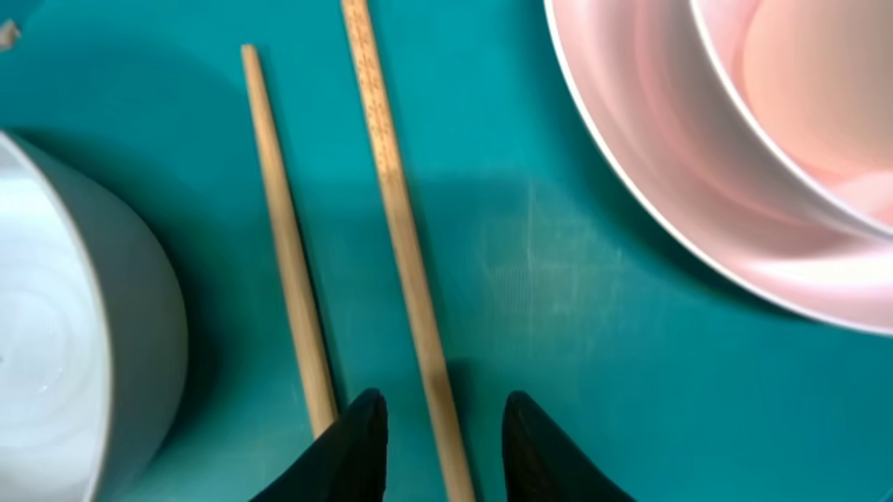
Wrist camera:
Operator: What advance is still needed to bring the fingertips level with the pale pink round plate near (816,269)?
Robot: Around 1.3 in.
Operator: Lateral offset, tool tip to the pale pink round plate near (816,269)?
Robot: Right by 3.9 in.
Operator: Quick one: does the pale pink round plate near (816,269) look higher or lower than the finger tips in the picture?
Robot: Higher.
